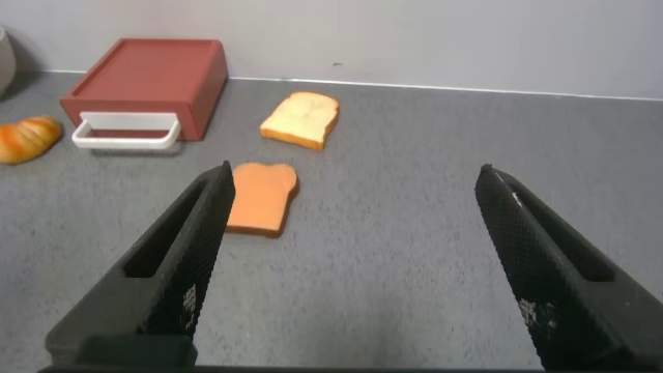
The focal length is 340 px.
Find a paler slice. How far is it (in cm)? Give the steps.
Position in the image: (300, 118)
Edge pixels: (274, 111), (332, 125)
Apparent size = √((332 - 274)² + (125 - 111)²) = 60 px
Physical size ≈ 9.4 cm
Depth = focal length · physical size / apparent size = 340 · 9.4 / 60 = 53.3 cm
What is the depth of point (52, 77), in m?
0.632
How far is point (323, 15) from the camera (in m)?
0.506
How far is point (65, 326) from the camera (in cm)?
6.7
